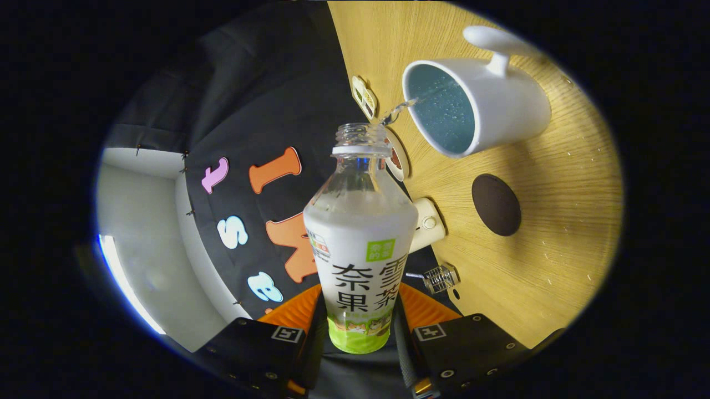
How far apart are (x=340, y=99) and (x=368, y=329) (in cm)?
91.8

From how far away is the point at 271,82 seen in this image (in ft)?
2.402

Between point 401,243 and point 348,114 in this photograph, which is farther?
point 348,114

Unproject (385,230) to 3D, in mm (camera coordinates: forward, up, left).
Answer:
(73, -11, -10)

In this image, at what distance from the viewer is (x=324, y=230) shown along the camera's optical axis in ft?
0.244

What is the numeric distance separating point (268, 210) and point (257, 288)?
0.562 m

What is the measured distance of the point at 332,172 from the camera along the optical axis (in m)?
0.732

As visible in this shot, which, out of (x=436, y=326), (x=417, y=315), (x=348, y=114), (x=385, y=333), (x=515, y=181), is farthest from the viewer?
(x=348, y=114)

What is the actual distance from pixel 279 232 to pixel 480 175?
2.582ft

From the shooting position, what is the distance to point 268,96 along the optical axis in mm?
752

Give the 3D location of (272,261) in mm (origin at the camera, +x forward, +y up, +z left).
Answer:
(790, -314, 432)

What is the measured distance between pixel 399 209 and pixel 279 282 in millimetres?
952

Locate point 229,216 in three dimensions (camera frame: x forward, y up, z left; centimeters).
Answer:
(82.3, -6.6, 72.2)

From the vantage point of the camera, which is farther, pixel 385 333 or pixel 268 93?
pixel 268 93

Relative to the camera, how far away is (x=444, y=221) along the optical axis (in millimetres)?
401

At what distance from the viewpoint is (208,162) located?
0.860 meters

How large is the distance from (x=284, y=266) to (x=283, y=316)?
31.96 inches

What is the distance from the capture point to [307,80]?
0.715m

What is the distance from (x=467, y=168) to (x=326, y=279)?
23.4 centimetres

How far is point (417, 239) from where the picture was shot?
16.24 inches

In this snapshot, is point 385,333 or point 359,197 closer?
point 359,197

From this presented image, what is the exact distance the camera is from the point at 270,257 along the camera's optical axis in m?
0.790

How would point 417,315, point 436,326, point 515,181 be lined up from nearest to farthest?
point 436,326, point 417,315, point 515,181
